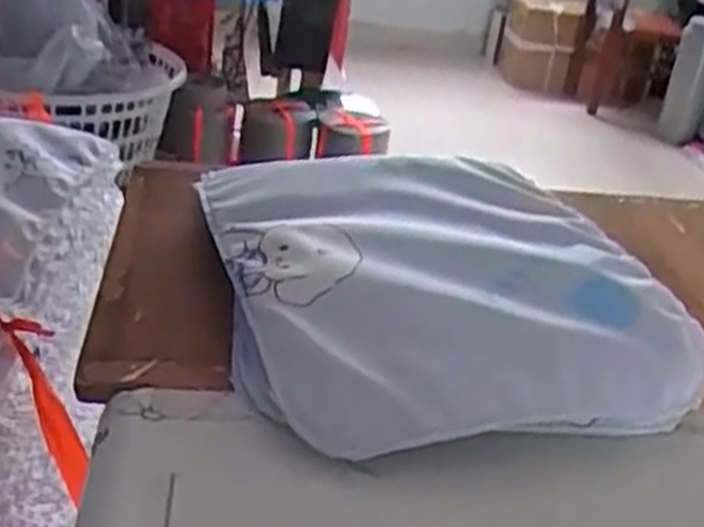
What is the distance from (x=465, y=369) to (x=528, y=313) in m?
0.088

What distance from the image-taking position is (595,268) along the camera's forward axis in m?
0.725

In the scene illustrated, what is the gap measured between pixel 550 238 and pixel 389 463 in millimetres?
281

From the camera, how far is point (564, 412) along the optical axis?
0.597 metres

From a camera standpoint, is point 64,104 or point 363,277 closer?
point 363,277

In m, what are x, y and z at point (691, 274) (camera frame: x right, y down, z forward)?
(0.326, 0.011, 0.865)

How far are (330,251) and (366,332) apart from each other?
0.356ft

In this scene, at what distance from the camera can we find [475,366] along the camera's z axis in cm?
61.8

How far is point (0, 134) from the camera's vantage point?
45.00 inches

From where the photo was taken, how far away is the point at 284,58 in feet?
7.492

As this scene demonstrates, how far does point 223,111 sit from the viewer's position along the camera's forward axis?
2.195m

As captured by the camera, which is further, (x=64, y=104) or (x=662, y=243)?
(x=64, y=104)

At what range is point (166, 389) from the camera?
63.4 centimetres

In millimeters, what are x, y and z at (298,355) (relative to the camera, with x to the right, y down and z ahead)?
(-39, 67, 656)

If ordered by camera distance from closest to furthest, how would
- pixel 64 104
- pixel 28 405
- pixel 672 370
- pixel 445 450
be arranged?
pixel 445 450
pixel 672 370
pixel 28 405
pixel 64 104

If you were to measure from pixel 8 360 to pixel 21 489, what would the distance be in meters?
0.138

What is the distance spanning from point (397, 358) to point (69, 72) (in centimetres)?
144.1

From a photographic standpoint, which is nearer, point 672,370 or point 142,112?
point 672,370

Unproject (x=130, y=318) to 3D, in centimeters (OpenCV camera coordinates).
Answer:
(-17.4, 4.3, 71.6)

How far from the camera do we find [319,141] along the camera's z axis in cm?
204.4

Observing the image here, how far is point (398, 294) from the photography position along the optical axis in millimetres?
670

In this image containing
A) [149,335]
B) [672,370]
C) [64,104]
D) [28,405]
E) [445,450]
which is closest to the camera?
[445,450]

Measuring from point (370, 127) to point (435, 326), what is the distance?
4.747 ft
